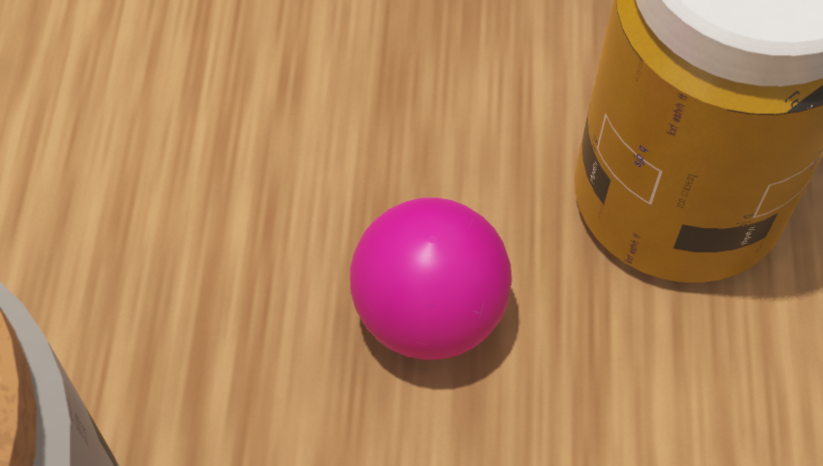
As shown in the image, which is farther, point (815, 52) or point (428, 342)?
point (428, 342)

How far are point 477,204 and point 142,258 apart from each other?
98mm

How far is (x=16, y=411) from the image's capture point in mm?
187

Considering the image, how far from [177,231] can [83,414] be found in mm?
153

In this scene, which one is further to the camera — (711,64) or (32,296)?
(32,296)

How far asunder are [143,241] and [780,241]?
18.4 centimetres

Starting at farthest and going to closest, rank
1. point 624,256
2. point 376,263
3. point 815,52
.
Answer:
1. point 624,256
2. point 376,263
3. point 815,52

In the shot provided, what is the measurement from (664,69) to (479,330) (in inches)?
3.27

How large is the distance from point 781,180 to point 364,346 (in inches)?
4.70

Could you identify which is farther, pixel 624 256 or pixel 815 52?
pixel 624 256

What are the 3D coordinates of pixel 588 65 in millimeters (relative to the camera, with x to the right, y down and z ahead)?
(55, -52, 402)

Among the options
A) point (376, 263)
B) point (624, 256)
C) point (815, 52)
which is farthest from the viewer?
point (624, 256)

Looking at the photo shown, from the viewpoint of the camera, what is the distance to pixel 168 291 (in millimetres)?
363

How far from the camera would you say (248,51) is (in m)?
0.404

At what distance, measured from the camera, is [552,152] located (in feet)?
1.269

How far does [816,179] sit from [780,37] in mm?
121

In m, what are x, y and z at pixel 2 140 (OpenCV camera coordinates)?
(-0.123, -0.028, 0.387)

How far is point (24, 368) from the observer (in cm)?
19.7

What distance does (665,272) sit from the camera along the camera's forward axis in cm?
35.6

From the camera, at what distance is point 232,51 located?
0.404 metres

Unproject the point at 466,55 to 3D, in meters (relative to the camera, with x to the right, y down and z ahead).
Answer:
(0.017, -0.055, 0.404)

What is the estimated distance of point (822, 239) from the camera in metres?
0.373

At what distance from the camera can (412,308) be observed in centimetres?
32.2
